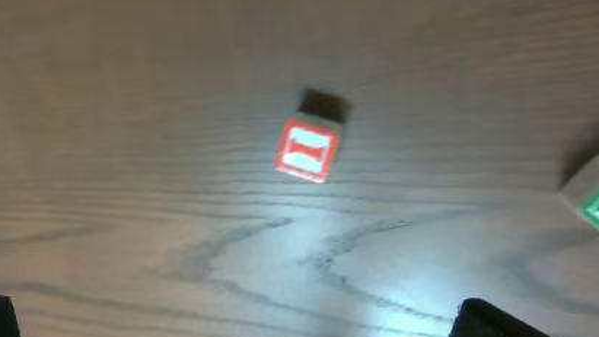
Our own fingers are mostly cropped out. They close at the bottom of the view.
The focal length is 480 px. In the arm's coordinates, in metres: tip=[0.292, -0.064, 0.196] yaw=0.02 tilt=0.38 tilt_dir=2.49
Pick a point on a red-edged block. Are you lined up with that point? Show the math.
Red-edged block: at (308, 148)
Going straight down, the gripper lands at: (323, 150)
Offset right in the image ≈ -0.009 m
Offset up in the image ≈ 0.000 m
Image right, in the arm's axes = (cos(yaw), sin(yaw)) = (cos(0.02), sin(0.02)) = (1.000, 0.020)
Image up, in the arm's axes = (-sin(yaw), cos(yaw)) = (-0.020, 1.000)
Move = offset right · image right + offset up · image up = -0.009 · (1.000, 0.020) + 0.000 · (-0.020, 1.000) = (-0.009, 0.000) m
Target = tip + move = (0.292, -0.064) + (-0.009, 0.000) = (0.283, -0.064) m
Length of the move = √((-0.009)² + 0.000²) = 0.009 m
Lined up (within 0.02 m)? 0.009 < 0.02, so yes
